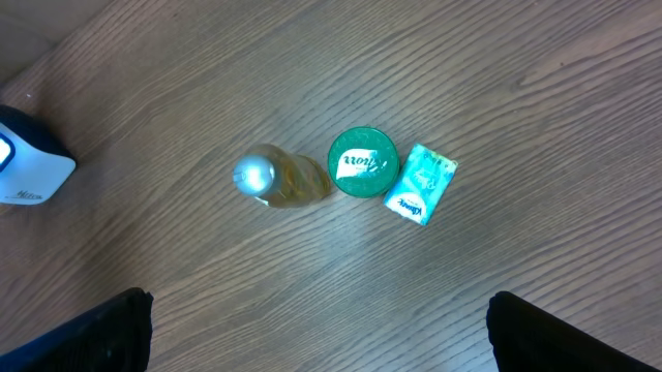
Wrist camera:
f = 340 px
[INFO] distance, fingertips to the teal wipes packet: 27.4 centimeters
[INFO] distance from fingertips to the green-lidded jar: 21.4 centimeters
